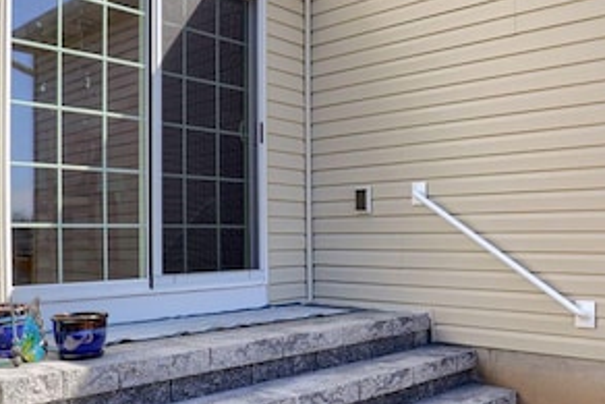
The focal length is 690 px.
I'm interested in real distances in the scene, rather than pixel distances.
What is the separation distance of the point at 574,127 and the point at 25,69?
106 inches

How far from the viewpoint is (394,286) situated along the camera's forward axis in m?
4.18

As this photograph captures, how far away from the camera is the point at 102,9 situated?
3.69 metres

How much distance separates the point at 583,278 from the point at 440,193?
3.02 feet

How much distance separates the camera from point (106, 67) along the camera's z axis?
3.70 metres

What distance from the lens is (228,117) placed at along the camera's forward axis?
4.29 metres

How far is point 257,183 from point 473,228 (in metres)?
1.36

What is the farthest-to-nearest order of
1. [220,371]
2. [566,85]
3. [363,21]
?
[363,21]
[566,85]
[220,371]

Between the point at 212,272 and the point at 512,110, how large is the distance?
1.91m

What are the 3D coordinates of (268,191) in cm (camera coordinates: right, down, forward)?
(-22, -6, 440)

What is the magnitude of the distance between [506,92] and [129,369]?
7.87 ft

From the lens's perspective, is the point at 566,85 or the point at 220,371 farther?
the point at 566,85

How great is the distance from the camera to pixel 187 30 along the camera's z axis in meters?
4.08

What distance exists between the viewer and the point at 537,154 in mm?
3598

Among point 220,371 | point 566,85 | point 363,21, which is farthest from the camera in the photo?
point 363,21

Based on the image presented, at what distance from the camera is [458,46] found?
12.9ft

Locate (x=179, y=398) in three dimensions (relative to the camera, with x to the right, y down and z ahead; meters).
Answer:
(-0.51, 0.81, 2.81)

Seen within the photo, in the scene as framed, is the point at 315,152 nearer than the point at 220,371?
No

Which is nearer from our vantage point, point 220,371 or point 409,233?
point 220,371

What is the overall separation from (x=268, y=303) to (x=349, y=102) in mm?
1375

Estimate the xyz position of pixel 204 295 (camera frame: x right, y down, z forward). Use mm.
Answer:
(-572, 545, 4004)

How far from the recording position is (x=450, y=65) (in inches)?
156

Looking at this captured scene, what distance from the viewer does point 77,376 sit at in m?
2.46
